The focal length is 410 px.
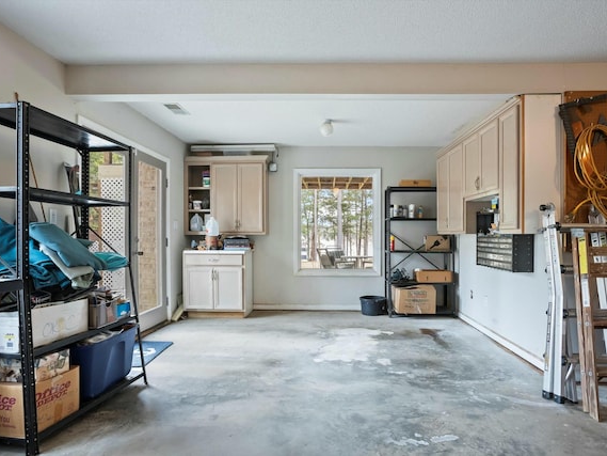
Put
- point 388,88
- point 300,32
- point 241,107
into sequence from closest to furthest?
point 300,32 < point 388,88 < point 241,107

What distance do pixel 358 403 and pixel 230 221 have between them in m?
3.67

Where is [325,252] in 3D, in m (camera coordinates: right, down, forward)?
(0.35, 0.39, 6.44)

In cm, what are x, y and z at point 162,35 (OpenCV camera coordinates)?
(-95, -129, 269)

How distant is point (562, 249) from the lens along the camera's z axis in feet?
10.4

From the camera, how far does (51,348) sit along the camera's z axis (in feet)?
7.02

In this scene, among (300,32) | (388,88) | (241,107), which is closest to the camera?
(300,32)

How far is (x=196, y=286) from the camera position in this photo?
5466mm

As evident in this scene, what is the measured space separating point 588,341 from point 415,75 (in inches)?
86.9

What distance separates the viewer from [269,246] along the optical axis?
6159mm

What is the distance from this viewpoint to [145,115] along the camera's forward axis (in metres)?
4.41

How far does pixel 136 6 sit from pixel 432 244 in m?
4.71

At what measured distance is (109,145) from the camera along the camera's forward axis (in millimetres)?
3113

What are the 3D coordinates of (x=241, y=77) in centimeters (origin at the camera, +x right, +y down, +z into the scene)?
(-49, -119, 319)

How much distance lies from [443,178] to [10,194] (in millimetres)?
4663

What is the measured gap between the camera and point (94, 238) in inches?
154

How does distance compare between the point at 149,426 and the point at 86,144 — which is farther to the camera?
the point at 86,144

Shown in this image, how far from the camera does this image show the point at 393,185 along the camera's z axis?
20.1 feet

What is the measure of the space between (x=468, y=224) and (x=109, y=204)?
3.69 metres

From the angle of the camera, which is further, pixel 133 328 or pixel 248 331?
pixel 248 331

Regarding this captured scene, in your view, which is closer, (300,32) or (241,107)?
(300,32)

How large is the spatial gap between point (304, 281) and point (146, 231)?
2448 mm

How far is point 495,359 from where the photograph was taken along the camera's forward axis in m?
3.78
